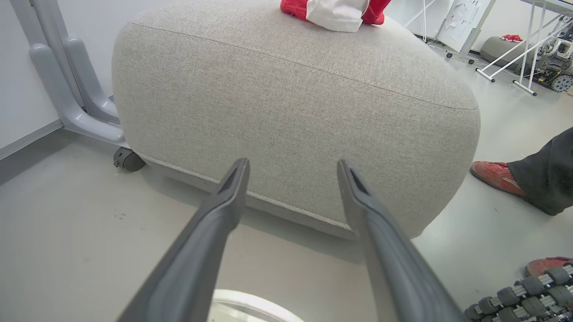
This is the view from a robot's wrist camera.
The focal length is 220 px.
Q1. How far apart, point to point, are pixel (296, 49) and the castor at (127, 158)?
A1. 41.8 cm

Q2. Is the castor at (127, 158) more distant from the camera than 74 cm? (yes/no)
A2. No

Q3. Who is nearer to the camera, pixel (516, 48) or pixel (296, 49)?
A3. Pixel (296, 49)

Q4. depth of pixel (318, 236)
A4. 43.3 cm

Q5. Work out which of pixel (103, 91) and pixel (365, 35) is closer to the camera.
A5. Pixel (365, 35)

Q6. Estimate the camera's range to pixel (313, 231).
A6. 43.9 cm

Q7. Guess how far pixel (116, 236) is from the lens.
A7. 36.5 cm

